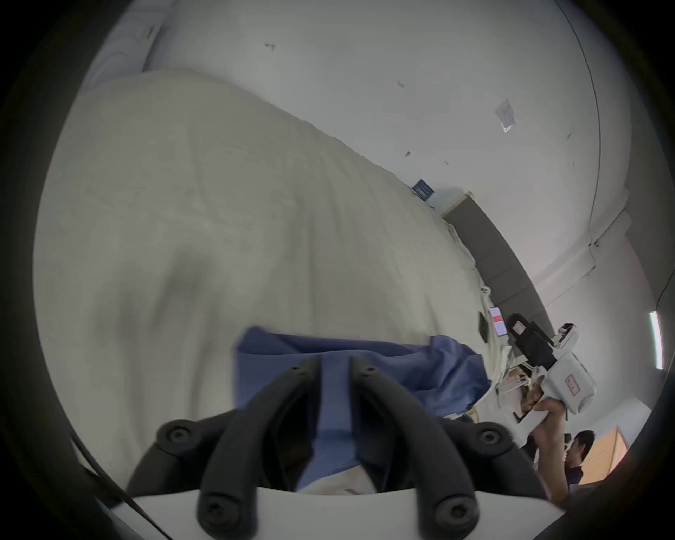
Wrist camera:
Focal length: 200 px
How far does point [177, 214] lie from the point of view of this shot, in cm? 17.3cm
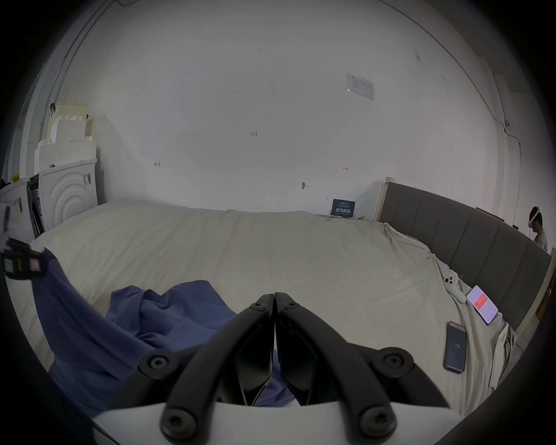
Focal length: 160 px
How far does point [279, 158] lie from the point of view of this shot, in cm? 93.6cm
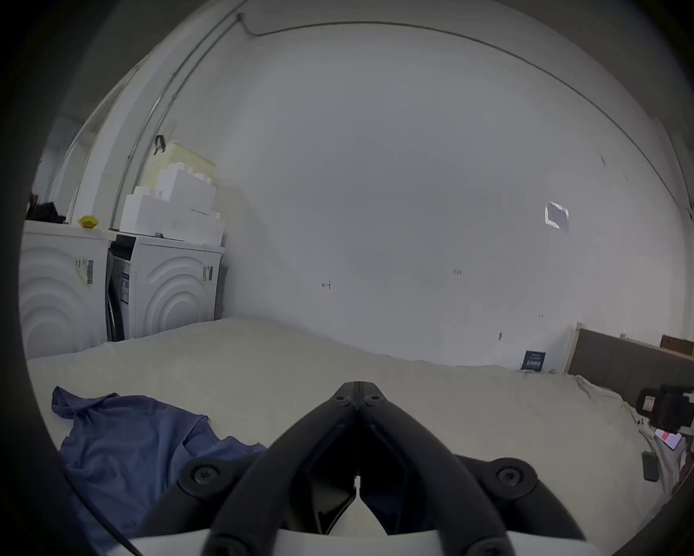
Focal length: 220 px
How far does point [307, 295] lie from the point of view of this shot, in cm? 113.1cm
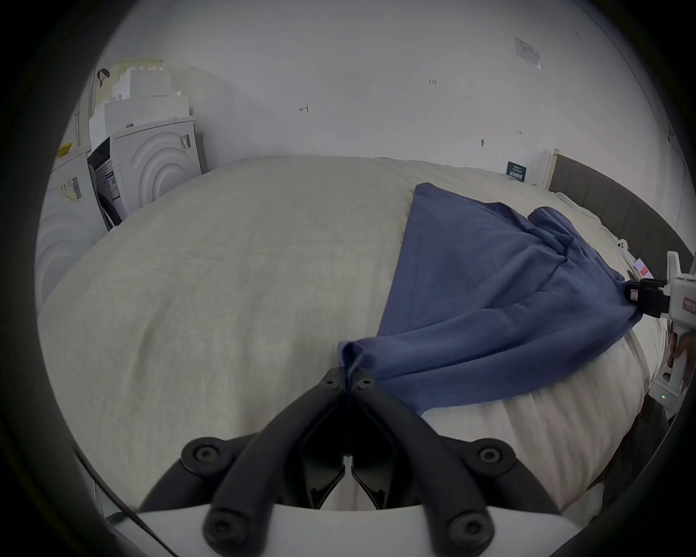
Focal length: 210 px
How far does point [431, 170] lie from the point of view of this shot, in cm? 66.3cm
